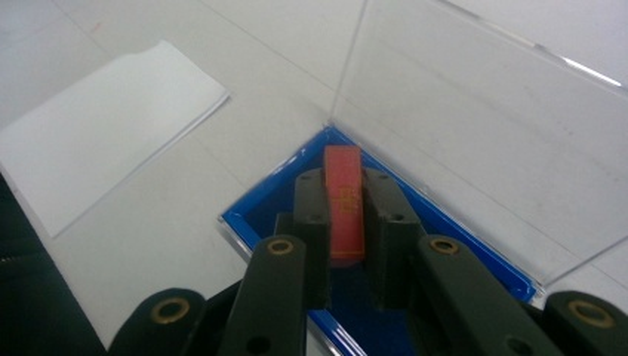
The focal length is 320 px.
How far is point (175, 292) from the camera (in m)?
0.06
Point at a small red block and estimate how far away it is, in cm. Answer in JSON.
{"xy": [342, 195], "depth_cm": 9.6}
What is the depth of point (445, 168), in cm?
19.2
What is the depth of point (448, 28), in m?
0.24
